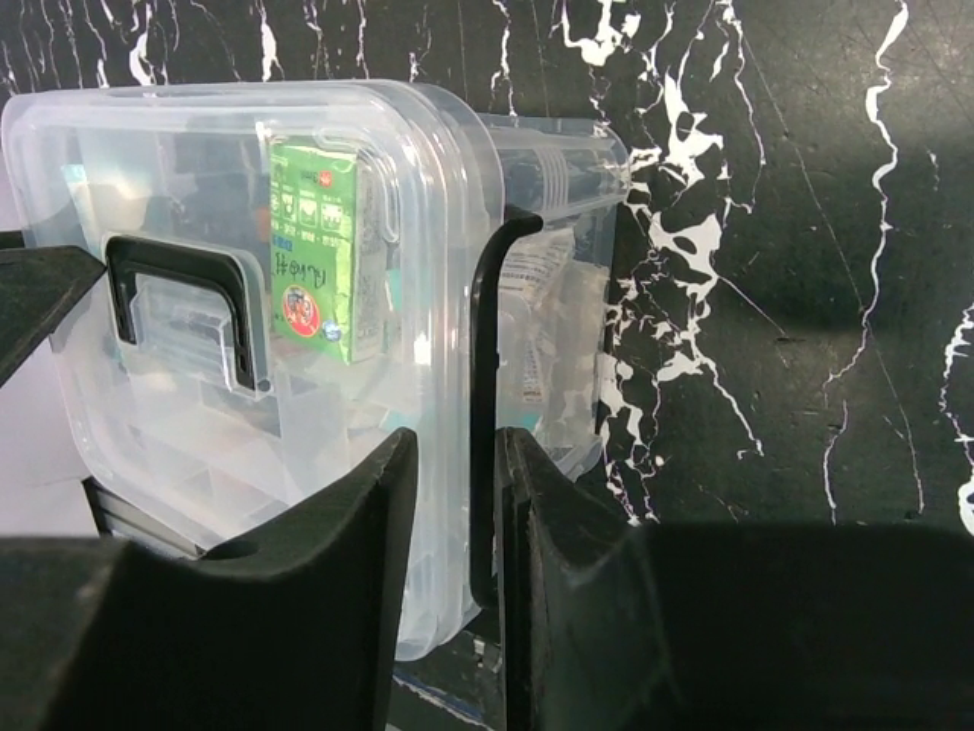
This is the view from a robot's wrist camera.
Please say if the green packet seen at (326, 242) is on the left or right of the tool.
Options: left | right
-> left
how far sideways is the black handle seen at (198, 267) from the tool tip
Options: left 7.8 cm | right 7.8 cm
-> left 7.8 cm
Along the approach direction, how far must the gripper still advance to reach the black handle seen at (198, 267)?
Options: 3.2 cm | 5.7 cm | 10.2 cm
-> 5.7 cm
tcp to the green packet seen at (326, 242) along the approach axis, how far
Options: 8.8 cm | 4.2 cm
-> 4.2 cm
